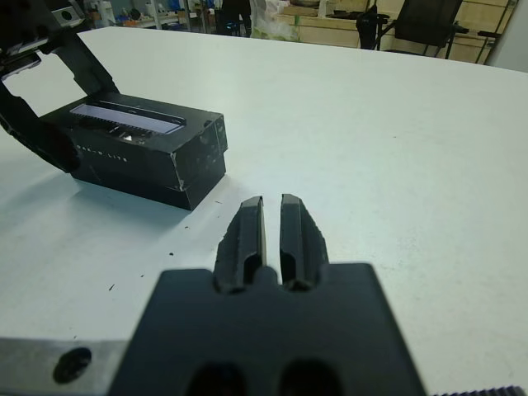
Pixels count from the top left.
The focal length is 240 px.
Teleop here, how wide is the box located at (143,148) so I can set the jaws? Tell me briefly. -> roughly 0.068 metres
